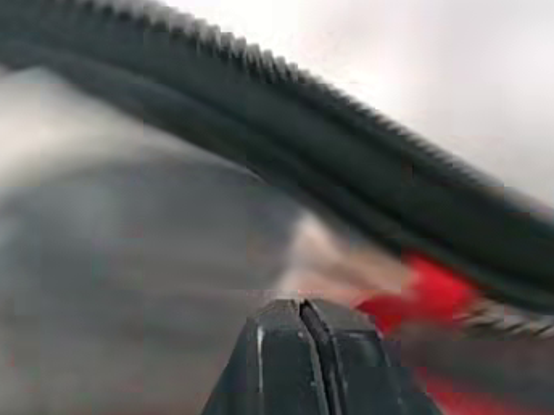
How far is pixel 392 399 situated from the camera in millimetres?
68

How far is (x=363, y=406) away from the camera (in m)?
0.066

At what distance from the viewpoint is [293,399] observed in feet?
0.218

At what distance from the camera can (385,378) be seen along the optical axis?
0.071m
